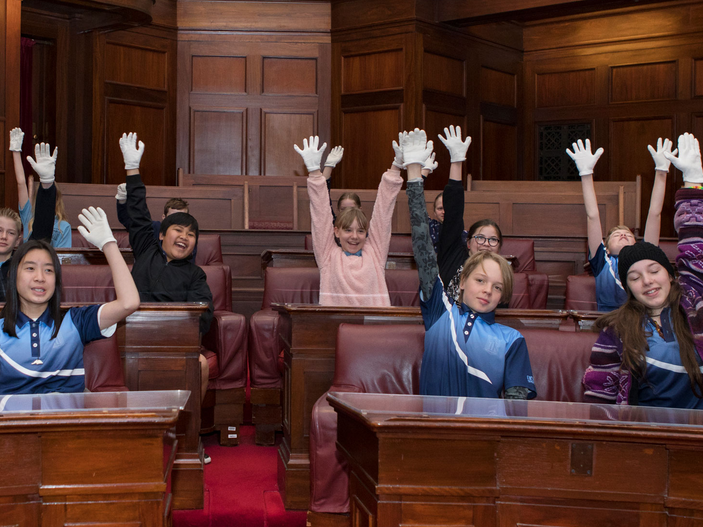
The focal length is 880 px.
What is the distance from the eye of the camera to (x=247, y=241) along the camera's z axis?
6.99 m

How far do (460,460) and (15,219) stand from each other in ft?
9.38

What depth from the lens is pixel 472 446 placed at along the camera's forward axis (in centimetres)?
233

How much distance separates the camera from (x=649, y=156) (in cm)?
1099

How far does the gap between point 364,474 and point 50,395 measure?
2.95 feet

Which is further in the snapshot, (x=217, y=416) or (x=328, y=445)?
(x=217, y=416)

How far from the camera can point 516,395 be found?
2937 mm

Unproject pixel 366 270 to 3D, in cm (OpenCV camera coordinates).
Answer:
(7, 3, 434)

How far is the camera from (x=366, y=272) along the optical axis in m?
4.34

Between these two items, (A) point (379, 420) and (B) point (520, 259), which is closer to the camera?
(A) point (379, 420)

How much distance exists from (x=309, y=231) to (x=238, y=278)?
1.02m

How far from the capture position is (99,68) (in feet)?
30.7

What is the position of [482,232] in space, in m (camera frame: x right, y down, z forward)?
(0.67, -0.16, 4.61)

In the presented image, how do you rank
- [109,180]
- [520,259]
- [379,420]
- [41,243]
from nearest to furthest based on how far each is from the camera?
1. [379,420]
2. [41,243]
3. [520,259]
4. [109,180]

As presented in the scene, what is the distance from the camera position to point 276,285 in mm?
5536

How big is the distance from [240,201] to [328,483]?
15.3 feet

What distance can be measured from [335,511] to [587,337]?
3.81 ft

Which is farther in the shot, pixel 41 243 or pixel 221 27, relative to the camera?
pixel 221 27

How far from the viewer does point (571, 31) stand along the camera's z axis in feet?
36.7

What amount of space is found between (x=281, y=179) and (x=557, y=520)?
5828 millimetres

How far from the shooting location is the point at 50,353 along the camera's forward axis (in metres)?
2.89

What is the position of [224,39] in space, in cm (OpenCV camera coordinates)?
(-149, -263, 1013)

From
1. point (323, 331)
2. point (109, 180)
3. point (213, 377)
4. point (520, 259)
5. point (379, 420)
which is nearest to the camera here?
point (379, 420)
